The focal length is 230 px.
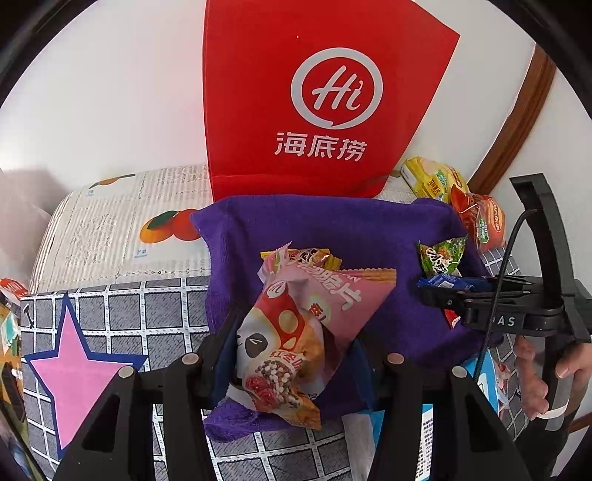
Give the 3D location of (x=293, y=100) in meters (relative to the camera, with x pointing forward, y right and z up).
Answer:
(0.159, 0.002, 0.132)

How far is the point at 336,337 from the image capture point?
3.55 inches

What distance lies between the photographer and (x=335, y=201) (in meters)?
0.246

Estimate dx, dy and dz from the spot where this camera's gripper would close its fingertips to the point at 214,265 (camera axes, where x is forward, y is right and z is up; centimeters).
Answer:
(5.5, -6.5, 2.7)

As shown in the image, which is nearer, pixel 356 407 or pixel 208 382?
pixel 208 382

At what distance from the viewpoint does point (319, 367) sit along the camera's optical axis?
8.1 cm

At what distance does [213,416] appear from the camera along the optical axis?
4.53 inches

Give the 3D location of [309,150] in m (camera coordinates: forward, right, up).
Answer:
(0.210, 0.018, 0.107)

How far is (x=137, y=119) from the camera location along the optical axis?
20.8 centimetres

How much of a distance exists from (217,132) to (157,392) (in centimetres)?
19.6

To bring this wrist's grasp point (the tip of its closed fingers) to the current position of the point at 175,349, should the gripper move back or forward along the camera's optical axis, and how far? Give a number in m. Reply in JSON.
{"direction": "forward", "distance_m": 0.034}

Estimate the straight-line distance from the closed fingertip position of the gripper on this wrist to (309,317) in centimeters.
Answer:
3.9

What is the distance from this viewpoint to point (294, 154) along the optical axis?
212 mm

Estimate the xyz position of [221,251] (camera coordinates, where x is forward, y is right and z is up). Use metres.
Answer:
(0.189, -0.060, 0.005)

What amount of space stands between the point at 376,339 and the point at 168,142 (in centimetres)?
33.4

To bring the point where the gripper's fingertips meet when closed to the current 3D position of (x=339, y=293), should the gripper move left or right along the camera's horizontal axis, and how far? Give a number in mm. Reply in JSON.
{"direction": "right", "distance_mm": 21}

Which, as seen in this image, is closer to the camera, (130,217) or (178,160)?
(130,217)

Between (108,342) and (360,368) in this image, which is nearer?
(360,368)

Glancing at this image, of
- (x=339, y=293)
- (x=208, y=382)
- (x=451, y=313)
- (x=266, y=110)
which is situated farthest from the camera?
(x=451, y=313)

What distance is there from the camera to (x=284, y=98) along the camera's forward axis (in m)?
0.156

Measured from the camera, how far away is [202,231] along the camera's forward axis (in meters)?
0.205

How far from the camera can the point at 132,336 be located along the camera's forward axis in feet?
0.525

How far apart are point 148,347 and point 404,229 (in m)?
0.324

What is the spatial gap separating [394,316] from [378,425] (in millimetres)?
127

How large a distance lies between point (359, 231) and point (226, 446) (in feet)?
0.858

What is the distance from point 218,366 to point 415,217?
0.302 metres

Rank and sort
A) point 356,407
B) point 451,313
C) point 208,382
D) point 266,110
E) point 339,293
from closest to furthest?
point 208,382 < point 339,293 < point 356,407 < point 266,110 < point 451,313
